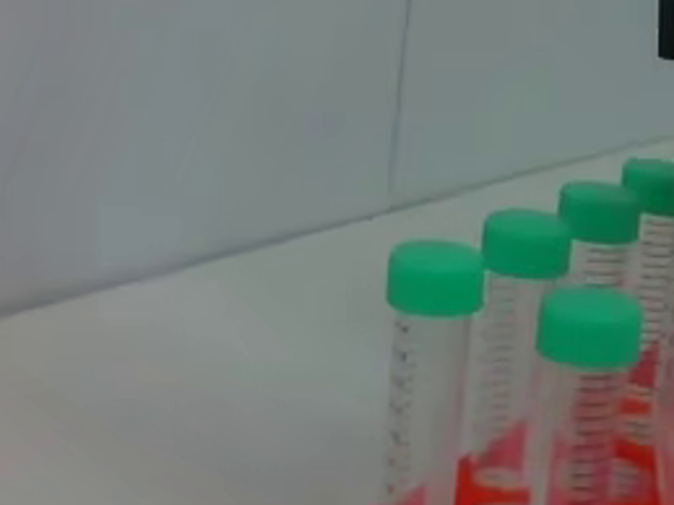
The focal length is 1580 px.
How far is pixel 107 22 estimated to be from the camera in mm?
589

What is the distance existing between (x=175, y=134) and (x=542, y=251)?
297mm

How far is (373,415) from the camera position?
1.757 ft

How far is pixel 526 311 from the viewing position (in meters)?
0.363

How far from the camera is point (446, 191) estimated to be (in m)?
0.774

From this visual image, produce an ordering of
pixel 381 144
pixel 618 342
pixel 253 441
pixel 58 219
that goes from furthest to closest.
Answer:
1. pixel 381 144
2. pixel 58 219
3. pixel 253 441
4. pixel 618 342

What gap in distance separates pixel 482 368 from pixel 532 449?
3.9cm

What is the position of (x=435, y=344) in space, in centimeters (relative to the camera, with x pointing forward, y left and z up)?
(33.7, -2.1, -2.0)

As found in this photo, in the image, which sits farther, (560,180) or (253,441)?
(560,180)

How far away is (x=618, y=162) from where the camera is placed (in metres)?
0.865

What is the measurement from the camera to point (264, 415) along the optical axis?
1.733ft

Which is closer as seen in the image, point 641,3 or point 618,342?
point 618,342

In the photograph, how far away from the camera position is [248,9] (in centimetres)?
63.8

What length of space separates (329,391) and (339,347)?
0.040m

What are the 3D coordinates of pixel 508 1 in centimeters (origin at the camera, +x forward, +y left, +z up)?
(76.5, -8.4, 12.3)

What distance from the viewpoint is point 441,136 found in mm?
757

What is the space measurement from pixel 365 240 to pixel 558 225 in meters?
0.342

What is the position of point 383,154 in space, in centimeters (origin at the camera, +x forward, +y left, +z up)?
(73.0, -2.1, 4.5)

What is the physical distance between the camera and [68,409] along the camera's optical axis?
0.521 meters

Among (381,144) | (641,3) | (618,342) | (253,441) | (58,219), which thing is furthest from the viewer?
(641,3)

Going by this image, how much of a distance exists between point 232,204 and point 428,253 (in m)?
0.336

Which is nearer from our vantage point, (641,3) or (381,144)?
(381,144)

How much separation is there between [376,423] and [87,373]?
0.329 feet
